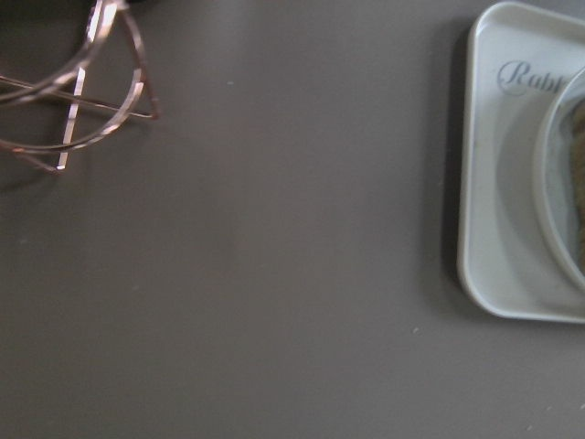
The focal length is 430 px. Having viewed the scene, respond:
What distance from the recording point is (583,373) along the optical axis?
0.998 feet

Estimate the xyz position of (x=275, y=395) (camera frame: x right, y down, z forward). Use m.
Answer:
(-0.010, 0.099, 0.244)

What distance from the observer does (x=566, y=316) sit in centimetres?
29.7

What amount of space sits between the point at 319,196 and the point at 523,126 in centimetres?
16.4

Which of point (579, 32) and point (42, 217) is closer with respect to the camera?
point (42, 217)

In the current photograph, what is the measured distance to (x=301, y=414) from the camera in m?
0.247

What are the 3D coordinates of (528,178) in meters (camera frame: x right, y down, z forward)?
(0.167, -0.031, 0.301)

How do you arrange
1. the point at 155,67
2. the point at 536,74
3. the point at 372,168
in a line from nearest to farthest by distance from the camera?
the point at 155,67 < the point at 372,168 < the point at 536,74

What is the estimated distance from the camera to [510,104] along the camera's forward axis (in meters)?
0.302

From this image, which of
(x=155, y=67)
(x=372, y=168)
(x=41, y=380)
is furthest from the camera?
(x=372, y=168)

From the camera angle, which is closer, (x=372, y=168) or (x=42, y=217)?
(x=42, y=217)

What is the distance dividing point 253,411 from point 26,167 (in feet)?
0.581

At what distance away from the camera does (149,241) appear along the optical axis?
0.229 m

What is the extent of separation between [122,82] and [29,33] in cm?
5.0

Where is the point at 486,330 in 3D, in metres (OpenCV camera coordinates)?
(0.130, 0.073, 0.284)

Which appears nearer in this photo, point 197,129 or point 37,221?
point 37,221

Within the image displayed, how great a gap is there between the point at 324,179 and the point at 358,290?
0.071m

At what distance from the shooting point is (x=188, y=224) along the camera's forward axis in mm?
236

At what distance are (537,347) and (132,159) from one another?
29.0 cm

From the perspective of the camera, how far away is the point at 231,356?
238mm

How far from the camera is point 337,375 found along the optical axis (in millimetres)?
255

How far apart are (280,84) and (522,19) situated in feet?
0.628

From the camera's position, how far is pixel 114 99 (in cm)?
23.0
